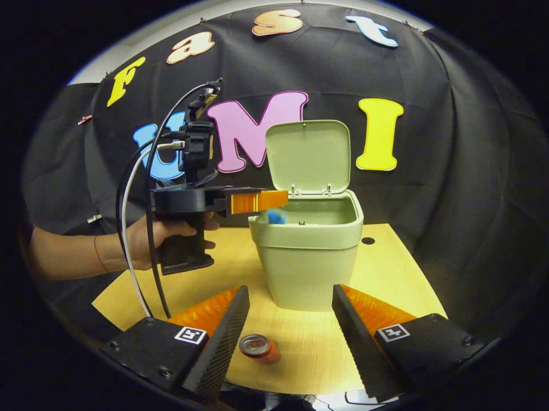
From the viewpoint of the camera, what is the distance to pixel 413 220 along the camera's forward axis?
2.121 feet

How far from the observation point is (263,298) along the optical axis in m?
0.434

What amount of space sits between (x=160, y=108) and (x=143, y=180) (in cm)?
39.2

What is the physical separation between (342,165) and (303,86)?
1.112 ft

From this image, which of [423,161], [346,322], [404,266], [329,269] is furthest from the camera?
[423,161]

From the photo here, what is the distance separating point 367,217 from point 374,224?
5.8 centimetres

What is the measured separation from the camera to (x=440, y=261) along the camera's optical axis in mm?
487

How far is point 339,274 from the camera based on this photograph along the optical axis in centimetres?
28.3

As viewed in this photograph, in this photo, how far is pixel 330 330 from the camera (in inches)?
11.74

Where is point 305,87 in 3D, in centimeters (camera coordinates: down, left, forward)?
(-42.3, -8.8, 45.5)

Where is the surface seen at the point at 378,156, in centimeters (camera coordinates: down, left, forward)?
(-19.8, -35.4, 53.3)

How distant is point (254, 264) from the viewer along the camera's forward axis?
590 millimetres

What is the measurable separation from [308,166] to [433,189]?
60.0 cm

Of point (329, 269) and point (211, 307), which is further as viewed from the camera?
point (329, 269)

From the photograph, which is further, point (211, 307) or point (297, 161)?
point (297, 161)

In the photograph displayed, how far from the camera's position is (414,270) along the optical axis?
387 mm

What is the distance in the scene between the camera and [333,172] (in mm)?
398
